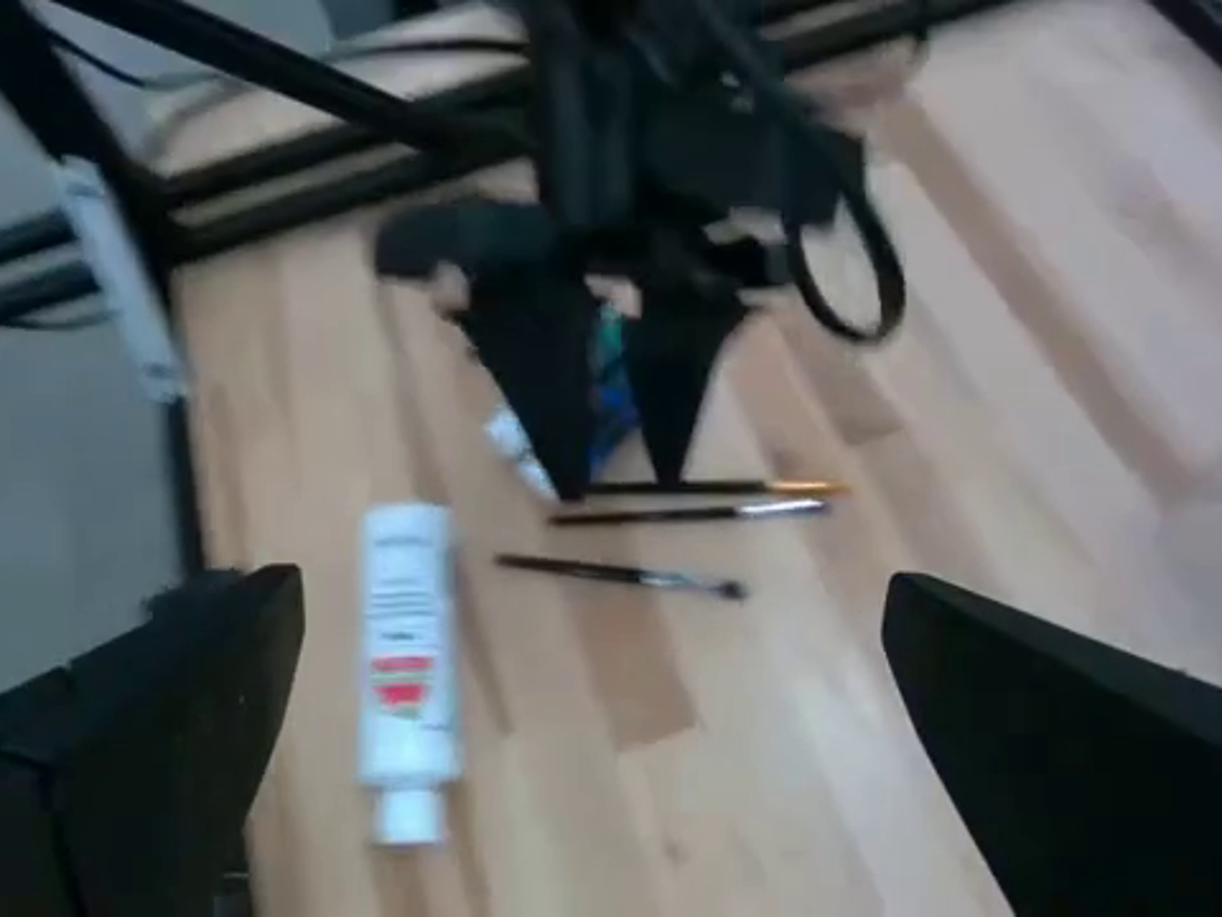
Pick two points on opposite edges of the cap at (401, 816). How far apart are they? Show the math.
Actual span ≈ 3.0 cm
Endpoints: (375, 816), (441, 816)
Span in the image = 441 - 375 = 66 px
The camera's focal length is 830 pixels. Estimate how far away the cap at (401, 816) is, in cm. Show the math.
Depth = focal length * actual span / span in the image = 830 * 3.0 / 66 = 37.7 cm
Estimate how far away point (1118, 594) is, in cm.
41.2
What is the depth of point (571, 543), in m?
0.46
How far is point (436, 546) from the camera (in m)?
0.42
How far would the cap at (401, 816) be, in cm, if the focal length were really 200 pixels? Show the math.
Depth = focal length * actual span / span in the image = 200 * 3.0 / 66 = 9.1 cm
